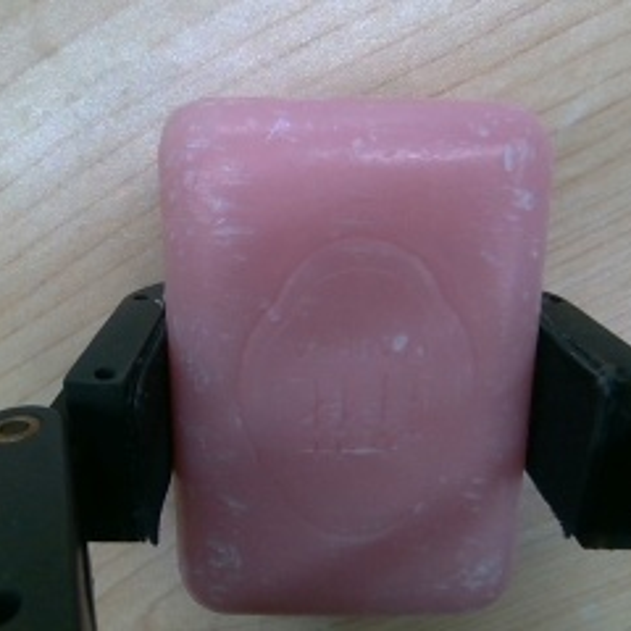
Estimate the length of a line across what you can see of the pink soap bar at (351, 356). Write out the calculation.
True span ≈ 4.7 cm
Edges: (172, 356), (532, 356)
Span in pixels = 532 - 172 = 360 px
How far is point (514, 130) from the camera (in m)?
0.067
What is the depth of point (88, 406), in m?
0.069
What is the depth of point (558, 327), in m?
0.079
